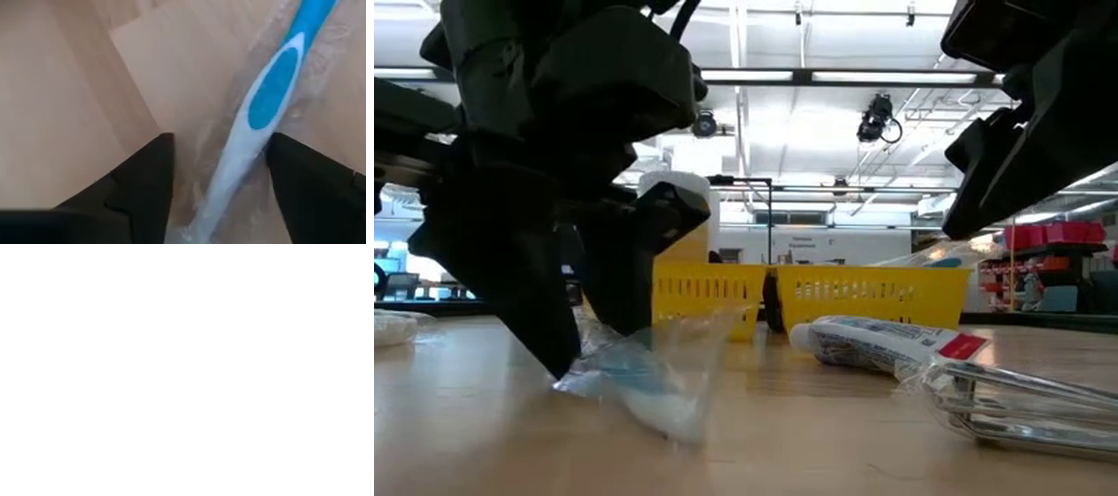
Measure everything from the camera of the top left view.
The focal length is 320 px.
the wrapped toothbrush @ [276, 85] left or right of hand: right
